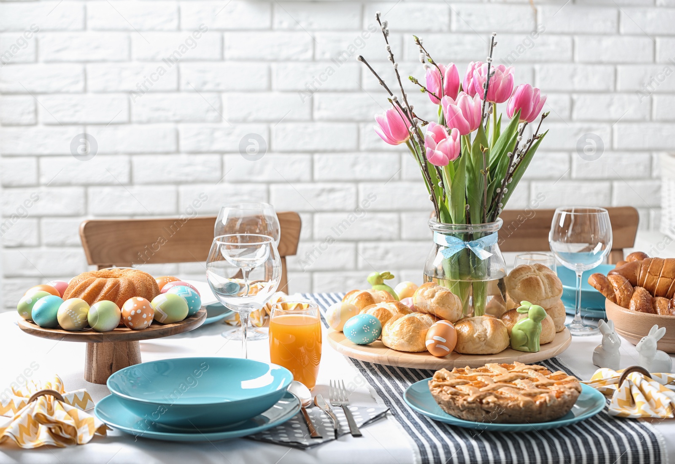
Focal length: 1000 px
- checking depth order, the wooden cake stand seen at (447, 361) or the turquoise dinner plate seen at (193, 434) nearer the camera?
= turquoise dinner plate
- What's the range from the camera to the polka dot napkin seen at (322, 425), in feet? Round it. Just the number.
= 4
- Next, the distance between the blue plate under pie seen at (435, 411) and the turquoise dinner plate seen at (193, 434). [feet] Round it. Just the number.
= 1
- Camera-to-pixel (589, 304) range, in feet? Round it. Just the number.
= 6
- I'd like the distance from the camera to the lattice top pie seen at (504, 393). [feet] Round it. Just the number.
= 4
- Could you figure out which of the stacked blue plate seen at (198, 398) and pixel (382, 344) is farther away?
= pixel (382, 344)
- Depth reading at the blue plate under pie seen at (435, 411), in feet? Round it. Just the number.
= 4
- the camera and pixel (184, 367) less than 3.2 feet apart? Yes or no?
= No.
